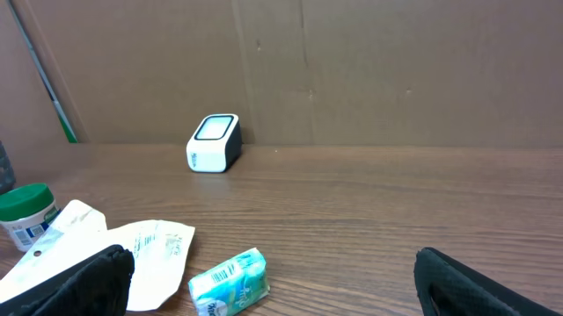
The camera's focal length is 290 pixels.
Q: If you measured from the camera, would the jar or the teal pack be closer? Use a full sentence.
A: In the comparison between the jar and the teal pack, the closer to the camera is the teal pack.
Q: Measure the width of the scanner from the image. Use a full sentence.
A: The physical width of the scanner comes out to 11.8 cm.
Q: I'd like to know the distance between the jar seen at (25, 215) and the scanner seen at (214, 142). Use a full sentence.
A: The distance from the jar to the scanner is 30.8 cm.
